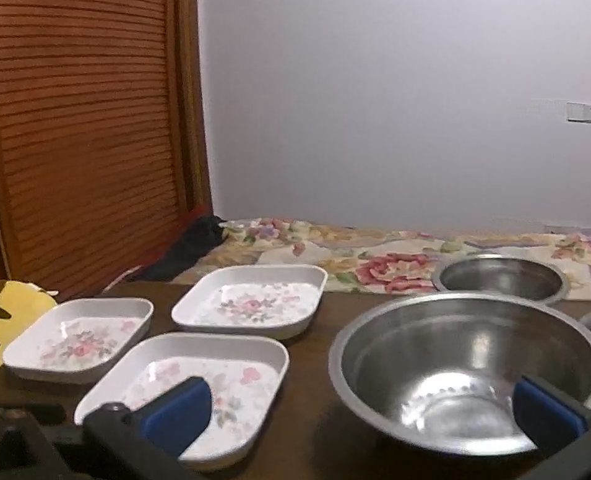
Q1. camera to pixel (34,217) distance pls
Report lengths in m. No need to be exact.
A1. Roughly 0.93 m.

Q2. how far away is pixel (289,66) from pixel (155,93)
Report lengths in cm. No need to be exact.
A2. roughly 106 cm

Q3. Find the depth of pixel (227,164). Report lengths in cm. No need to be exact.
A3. It's roughly 251 cm from the lens.

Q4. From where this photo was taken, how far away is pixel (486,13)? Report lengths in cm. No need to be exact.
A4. About 181 cm.

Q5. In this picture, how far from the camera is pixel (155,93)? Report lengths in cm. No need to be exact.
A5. I'd estimate 133 cm.

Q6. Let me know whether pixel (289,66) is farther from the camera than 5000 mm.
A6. no

